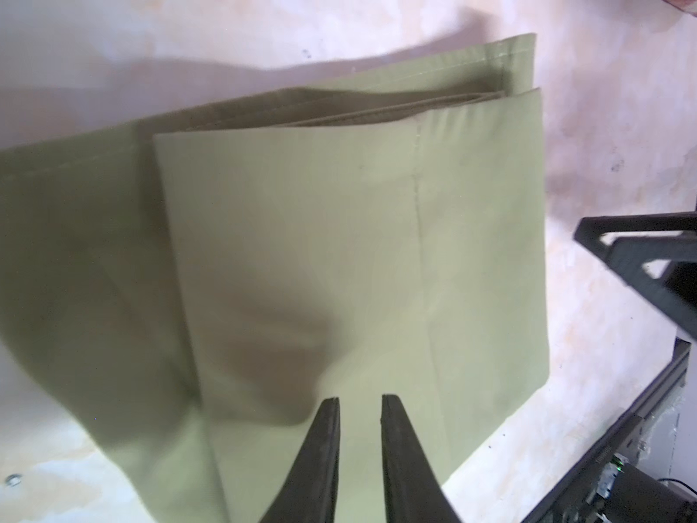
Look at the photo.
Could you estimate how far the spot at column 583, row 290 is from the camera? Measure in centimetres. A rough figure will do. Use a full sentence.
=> The spot at column 583, row 290 is at a depth of 26 cm.
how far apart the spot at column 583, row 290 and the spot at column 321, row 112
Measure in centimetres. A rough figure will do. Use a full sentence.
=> The real-world distance between the spot at column 583, row 290 and the spot at column 321, row 112 is approximately 29 cm.
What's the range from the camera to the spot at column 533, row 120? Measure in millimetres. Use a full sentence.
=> In camera coordinates, the spot at column 533, row 120 has a depth of 134 mm.
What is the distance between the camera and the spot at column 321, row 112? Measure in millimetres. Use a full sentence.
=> The distance from the camera to the spot at column 321, row 112 is 111 mm.
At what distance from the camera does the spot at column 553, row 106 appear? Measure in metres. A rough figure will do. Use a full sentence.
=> The estimated depth of the spot at column 553, row 106 from the camera is 0.20 m.
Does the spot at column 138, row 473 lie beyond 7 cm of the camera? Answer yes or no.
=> yes
